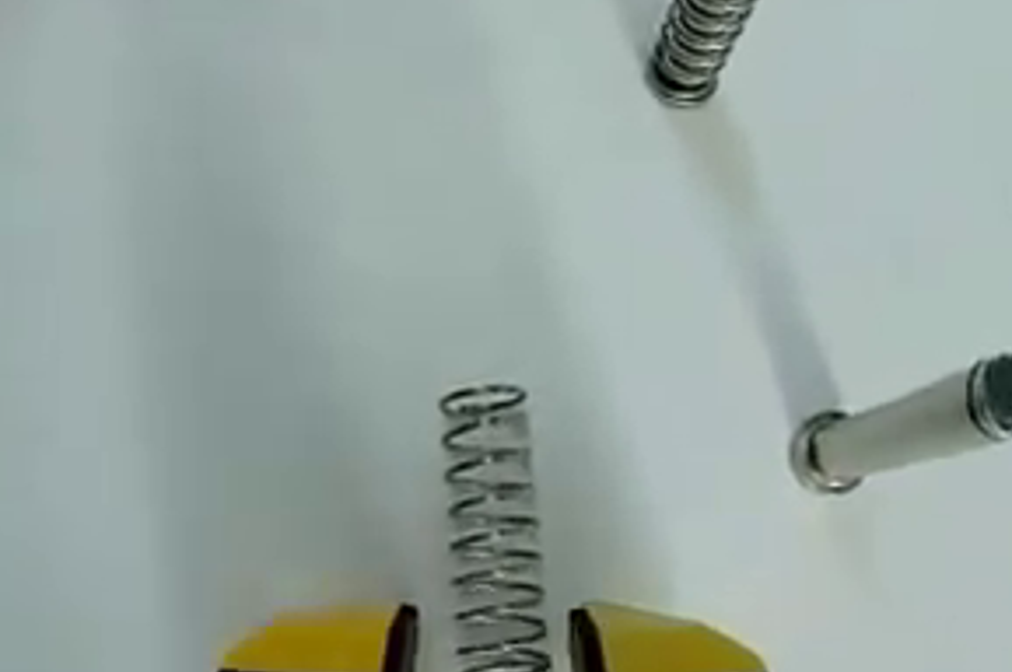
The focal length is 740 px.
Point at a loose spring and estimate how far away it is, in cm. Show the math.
Location: (498, 519)
Opposite edges: (447, 538), (542, 530)
Apparent size = √((542 - 447)² + (538 - 530)²) = 95 px
Actual size ≈ 1.6 cm
Depth = focal length × actual size / apparent size = 740 × 1.6 / 95 = 12.5 cm
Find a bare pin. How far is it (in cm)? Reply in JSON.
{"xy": [919, 428], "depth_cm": 9.3}
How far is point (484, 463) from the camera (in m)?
0.13
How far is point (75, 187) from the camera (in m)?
0.15
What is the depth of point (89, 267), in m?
0.14
